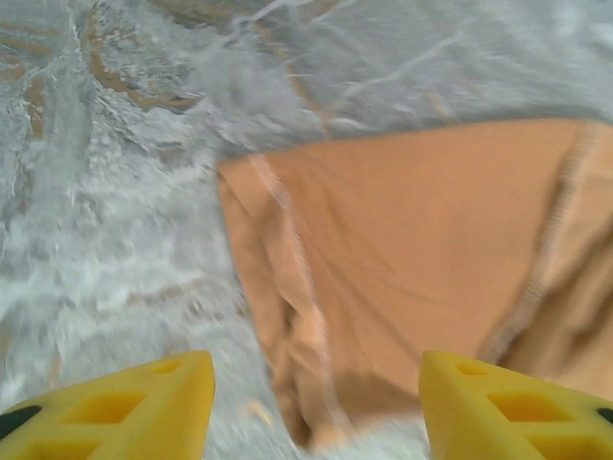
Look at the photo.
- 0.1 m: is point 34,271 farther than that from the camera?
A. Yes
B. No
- A
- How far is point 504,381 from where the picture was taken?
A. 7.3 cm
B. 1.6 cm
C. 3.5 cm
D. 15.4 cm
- A
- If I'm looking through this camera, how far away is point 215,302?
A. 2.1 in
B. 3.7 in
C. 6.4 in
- C
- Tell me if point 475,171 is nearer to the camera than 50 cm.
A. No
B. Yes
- B
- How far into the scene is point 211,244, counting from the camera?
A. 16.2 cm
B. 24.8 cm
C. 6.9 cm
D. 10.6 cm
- A
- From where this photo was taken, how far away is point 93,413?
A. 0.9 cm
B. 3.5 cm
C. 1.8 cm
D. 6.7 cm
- D
